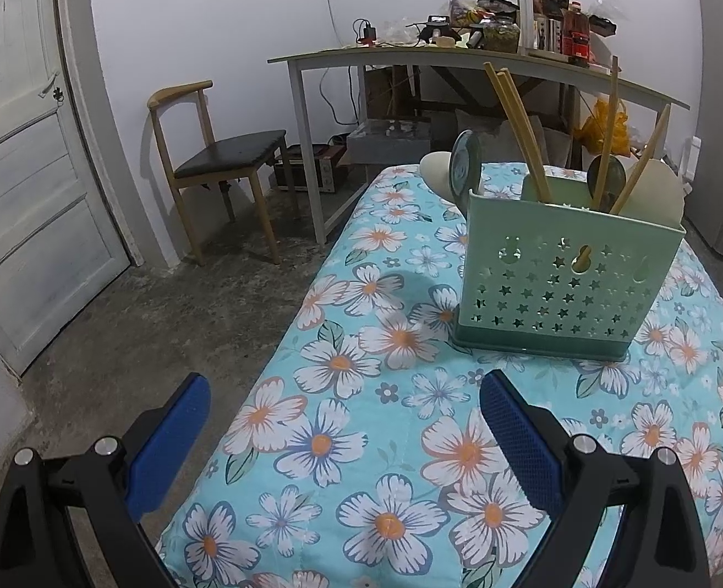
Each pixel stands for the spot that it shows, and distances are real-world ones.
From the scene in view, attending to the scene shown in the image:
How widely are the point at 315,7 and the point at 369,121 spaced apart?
3.853ft

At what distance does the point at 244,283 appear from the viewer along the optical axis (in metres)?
1.155

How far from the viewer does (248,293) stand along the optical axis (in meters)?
1.113

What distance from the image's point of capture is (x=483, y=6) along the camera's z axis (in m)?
1.204

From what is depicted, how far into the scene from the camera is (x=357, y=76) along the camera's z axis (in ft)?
4.601

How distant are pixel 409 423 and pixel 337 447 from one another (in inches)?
2.17

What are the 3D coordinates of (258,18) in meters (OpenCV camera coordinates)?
(-0.502, -1.385, 1.228)

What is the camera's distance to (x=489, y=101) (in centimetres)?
150.1

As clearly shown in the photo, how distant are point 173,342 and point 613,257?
110.3 cm

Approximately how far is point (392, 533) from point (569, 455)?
6.19 inches

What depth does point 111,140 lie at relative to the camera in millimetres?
891

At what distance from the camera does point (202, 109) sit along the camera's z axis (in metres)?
1.150

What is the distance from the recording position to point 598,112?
50.43 inches

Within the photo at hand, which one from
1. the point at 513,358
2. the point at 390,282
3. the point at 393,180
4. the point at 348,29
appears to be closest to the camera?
the point at 513,358

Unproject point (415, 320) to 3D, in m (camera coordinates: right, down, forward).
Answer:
(0.050, 0.024, 0.312)

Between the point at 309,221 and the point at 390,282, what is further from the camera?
the point at 309,221

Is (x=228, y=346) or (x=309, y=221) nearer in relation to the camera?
(x=228, y=346)

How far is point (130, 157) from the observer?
3.087 ft

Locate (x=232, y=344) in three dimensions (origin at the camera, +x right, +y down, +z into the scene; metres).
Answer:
(-0.379, 0.152, 0.940)

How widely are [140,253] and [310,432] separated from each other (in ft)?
4.746

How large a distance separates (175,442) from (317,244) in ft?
4.132

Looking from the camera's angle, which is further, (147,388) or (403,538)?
(147,388)

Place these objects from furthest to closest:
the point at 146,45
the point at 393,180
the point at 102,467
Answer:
1. the point at 146,45
2. the point at 393,180
3. the point at 102,467
